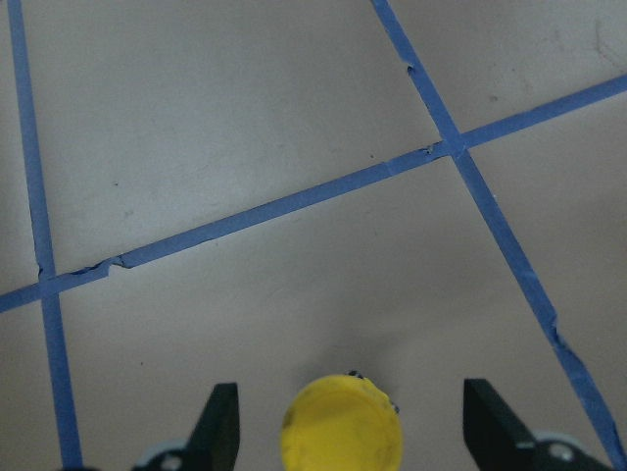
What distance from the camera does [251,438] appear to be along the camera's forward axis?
217 mm

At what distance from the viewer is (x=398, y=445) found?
0.473ft

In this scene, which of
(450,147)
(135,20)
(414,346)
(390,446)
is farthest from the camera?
(135,20)

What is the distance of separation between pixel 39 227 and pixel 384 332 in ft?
0.68

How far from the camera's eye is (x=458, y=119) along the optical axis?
0.26 meters

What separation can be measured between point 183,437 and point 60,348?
0.275 ft

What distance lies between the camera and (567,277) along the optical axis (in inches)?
8.94

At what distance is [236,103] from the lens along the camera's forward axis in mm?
283

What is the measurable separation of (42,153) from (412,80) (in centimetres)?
23.4

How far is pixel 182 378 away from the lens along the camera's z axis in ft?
0.76

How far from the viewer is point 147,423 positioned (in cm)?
22.4

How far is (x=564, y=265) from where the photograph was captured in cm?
22.9

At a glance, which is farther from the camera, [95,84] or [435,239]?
[95,84]

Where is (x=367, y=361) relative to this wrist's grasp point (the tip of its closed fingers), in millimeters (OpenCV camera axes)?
(14, 4, 63)

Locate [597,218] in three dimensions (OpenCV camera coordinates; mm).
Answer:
(146, -9, 236)

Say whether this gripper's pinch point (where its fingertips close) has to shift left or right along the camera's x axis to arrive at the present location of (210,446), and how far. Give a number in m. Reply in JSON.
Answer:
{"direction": "left", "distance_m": 0.038}

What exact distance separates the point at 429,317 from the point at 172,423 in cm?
13.7

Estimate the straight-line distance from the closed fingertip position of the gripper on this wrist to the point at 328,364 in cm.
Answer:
6.5

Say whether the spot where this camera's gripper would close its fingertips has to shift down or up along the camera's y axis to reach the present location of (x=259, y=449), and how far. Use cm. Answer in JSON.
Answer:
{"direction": "down", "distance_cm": 4.3}

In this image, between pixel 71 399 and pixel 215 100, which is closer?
pixel 71 399

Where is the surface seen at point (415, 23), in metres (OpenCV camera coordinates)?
(0.064, -0.135, 0.290)

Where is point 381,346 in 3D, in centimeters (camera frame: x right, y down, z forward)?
(3.3, 5.5, 22.5)

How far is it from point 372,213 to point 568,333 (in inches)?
4.41

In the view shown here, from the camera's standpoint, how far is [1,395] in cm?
23.6

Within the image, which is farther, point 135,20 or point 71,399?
point 135,20

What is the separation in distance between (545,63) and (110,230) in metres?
0.27

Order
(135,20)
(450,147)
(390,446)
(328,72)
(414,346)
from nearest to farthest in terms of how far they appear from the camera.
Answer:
(390,446), (414,346), (450,147), (328,72), (135,20)
